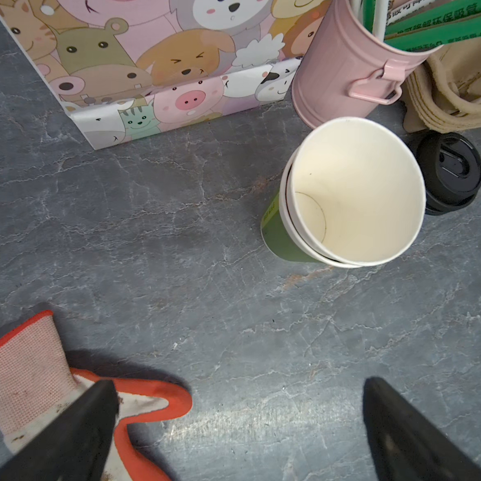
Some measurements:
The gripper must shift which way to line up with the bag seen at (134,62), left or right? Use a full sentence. With the gripper as reference, the bag seen at (134,62) sits to the left.
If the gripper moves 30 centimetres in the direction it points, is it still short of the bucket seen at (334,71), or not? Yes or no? No
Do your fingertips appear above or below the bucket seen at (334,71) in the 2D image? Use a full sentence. The fingertips appear below the bucket seen at (334,71) in the 2D image.
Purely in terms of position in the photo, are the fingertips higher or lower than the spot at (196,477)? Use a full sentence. In the photo, the fingertips appear higher than the spot at (196,477).
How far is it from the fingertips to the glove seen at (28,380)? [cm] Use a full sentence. Measured from the fingertips, the glove seen at (28,380) is 21.2 centimetres away.
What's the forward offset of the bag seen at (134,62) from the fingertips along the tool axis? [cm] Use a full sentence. Moving straight along its axis, the tool tip reaches the level of the bag seen at (134,62) after 14.9 centimetres.
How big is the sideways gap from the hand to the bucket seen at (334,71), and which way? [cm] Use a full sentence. The arm's lateral step to align the jaws with the bucket seen at (334,71) is 8.9 centimetres right.
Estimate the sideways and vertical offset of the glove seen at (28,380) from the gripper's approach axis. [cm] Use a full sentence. The sideways and vertical offset from the gripper's axis to the glove seen at (28,380) is 16.3 centimetres left and 10.4 centimetres down.
